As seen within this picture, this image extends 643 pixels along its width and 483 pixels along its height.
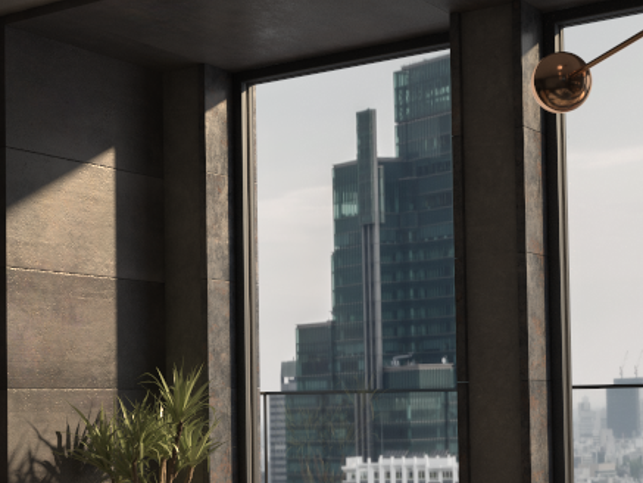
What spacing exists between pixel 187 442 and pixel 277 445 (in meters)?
0.75

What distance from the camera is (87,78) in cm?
701

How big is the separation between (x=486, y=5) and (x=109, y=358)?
8.77 feet

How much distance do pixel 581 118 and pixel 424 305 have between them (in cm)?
123

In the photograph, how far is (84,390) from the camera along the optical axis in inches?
266

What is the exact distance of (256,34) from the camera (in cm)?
679

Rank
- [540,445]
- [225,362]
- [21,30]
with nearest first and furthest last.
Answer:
[540,445] → [21,30] → [225,362]

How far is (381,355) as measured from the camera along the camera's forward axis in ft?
22.5

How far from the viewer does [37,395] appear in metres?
6.49

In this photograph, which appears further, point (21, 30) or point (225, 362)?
point (225, 362)

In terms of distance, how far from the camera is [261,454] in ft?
23.7

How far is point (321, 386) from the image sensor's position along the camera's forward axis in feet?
23.1

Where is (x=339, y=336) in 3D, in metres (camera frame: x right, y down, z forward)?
(0.10, 0.52, 7.02)

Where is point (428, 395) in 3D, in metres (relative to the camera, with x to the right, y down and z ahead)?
(0.56, 0.80, 6.68)

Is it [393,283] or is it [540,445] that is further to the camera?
[393,283]

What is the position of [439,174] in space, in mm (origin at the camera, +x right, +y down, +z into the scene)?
(608, -341, 6773)

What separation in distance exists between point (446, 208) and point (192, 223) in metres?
1.49

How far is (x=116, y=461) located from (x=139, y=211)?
1461mm

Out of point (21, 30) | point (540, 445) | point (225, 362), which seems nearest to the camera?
point (540, 445)

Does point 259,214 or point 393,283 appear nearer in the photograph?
point 393,283

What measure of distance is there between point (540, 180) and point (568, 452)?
132 centimetres

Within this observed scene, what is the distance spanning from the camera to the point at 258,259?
737 centimetres

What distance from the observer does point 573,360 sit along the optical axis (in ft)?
20.5
